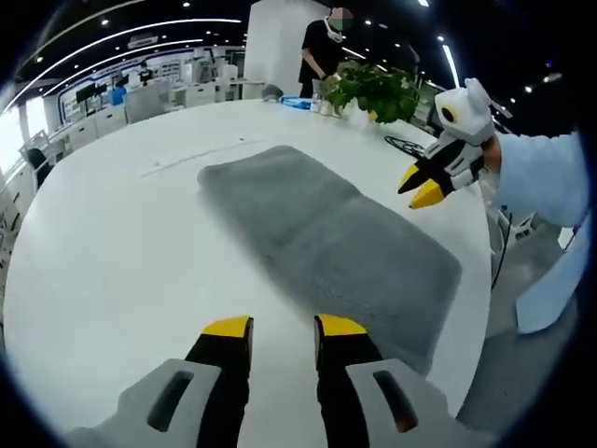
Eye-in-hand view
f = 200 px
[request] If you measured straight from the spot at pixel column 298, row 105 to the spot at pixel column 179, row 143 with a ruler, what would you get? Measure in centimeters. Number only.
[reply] 63.6
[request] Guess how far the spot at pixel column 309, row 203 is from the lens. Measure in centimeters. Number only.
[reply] 24.2
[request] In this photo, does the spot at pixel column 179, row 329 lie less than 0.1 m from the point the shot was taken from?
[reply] no
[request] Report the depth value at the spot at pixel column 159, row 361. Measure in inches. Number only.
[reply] 4.2
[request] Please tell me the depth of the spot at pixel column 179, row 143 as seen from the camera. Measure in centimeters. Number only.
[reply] 39.9
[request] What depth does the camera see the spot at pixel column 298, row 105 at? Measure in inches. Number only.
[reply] 32.0
